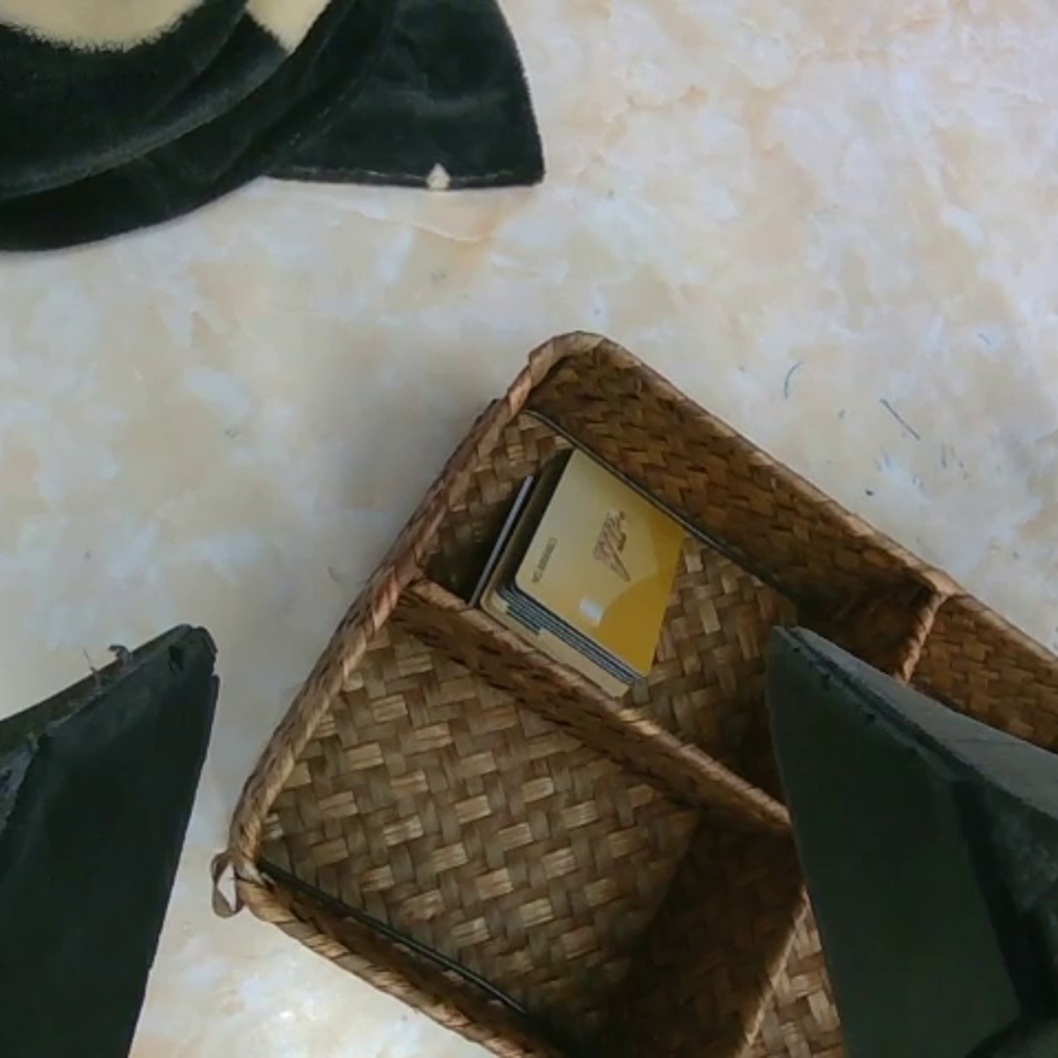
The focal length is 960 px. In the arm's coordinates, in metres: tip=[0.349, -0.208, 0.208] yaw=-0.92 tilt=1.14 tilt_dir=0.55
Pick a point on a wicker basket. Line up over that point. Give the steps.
Wicker basket: pixel (514, 836)
Spot straight below the gripper: (360, 723)
Gap right in the picture ≈ 0.056 m
Gap up in the picture ≈ -0.037 m
Picture right, in the arm's axes = (cos(yaw), sin(yaw)) = (cos(-0.92), sin(-0.92)) = (0.606, -0.796)
Picture up, in the arm's axes = (-sin(yaw), cos(yaw)) = (0.796, 0.606)
Move = gap right × picture right + gap up × picture up = 0.056 × (0.606, -0.796) + (-0.037) × (0.796, 0.606) = (0.004, -0.067) m
Goal = tip + move = (0.349, -0.208) + (0.004, -0.067) = (0.353, -0.275) m
Distance to move = √(0.004² + (-0.067)²) = 0.067 m
Lined up already (within 0.02 m)? 0.067 ≥ 0.02, so no
